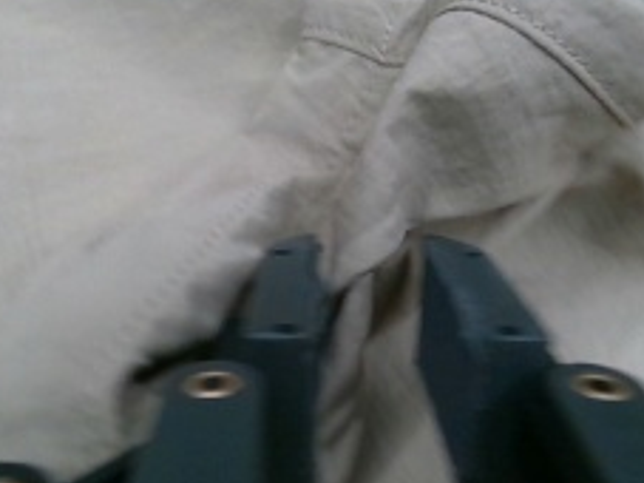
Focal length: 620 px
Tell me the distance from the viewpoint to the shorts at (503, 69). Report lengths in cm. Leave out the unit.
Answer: 10.9
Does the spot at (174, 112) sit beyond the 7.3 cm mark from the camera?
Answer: Yes.
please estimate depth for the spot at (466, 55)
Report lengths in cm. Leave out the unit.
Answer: 11.0
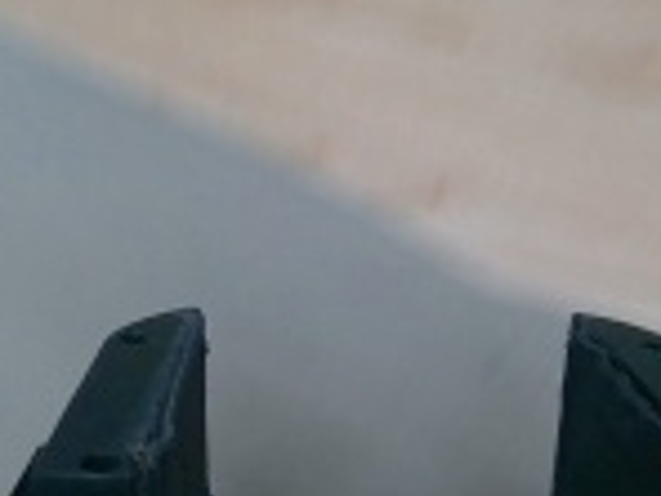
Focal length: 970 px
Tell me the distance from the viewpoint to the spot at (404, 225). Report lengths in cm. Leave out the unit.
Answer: 22.3
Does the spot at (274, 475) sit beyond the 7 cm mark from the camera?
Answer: Yes.
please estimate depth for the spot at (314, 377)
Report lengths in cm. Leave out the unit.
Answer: 19.6
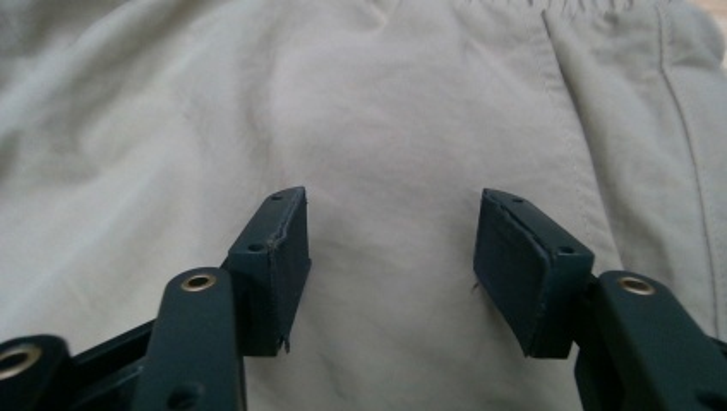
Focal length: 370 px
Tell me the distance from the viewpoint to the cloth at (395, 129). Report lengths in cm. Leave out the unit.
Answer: 16.3
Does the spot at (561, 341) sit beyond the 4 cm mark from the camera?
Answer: Yes.
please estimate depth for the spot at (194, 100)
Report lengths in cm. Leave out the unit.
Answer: 16.7
